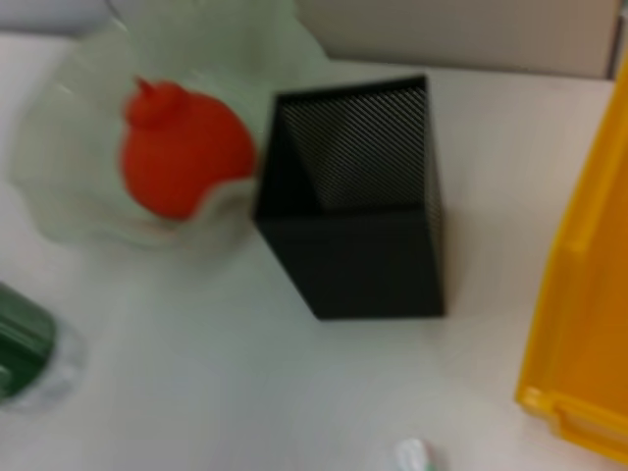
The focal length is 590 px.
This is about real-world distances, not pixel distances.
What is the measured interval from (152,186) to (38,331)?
101mm

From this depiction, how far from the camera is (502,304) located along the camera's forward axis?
1.003 feet

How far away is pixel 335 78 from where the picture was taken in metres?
0.425

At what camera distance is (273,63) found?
1.348 feet

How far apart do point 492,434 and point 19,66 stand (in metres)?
0.480

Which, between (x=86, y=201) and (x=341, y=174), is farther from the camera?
(x=86, y=201)

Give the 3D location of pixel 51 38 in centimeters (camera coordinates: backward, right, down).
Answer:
(-53.0, -23.8, -17.5)

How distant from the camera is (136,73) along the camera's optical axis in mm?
457

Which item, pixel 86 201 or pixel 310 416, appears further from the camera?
pixel 86 201

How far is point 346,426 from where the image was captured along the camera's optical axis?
0.959ft

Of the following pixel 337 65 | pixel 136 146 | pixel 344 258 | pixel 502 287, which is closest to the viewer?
pixel 344 258

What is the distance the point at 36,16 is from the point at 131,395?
1.296 feet

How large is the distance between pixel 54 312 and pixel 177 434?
12.3 centimetres

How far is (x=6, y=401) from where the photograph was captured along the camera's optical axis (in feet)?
1.080

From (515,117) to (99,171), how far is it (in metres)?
0.282

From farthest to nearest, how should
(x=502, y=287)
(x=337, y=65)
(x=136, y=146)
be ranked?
(x=337, y=65) → (x=136, y=146) → (x=502, y=287)

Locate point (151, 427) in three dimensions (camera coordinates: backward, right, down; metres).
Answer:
(-0.316, -0.089, 0.100)

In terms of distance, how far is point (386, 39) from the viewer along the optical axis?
412mm

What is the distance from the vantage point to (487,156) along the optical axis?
35.5cm

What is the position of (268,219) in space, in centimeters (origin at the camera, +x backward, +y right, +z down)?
(-24.8, -2.2, -0.7)

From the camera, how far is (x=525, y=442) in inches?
10.64

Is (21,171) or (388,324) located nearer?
(388,324)

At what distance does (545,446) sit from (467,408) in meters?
0.036
